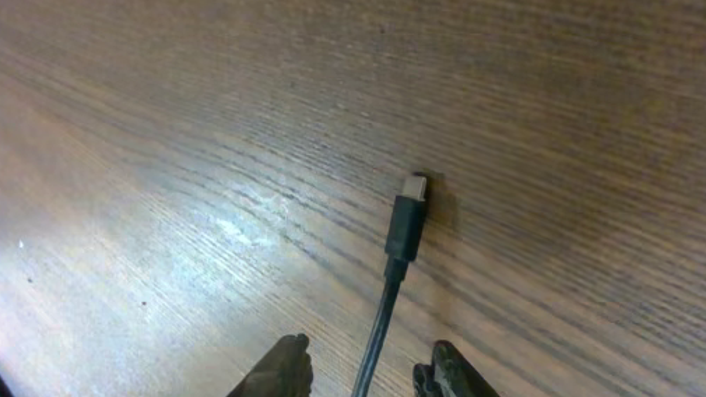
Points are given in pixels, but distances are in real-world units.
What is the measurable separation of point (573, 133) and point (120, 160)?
22.7cm

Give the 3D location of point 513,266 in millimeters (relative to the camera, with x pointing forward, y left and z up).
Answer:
(124, -44, -19)

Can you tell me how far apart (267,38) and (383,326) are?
11.0 cm

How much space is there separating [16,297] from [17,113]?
0.166m

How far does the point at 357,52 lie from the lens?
0.145 m

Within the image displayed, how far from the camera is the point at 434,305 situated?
14.1 cm

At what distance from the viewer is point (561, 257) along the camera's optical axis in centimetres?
11.5

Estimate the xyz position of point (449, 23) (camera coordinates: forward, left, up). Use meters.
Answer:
(0.125, -0.027, 0.049)

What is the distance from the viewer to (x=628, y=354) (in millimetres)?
109

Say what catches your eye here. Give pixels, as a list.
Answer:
- cable (380, 329)

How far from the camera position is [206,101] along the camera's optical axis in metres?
0.196

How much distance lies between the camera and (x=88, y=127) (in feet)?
0.876

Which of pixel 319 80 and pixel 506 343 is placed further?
pixel 319 80

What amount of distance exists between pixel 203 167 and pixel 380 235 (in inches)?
3.80

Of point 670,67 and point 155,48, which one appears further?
point 155,48

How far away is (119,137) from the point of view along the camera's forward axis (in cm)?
24.6

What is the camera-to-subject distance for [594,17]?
10.3cm

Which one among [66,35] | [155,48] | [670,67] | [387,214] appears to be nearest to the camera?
[670,67]
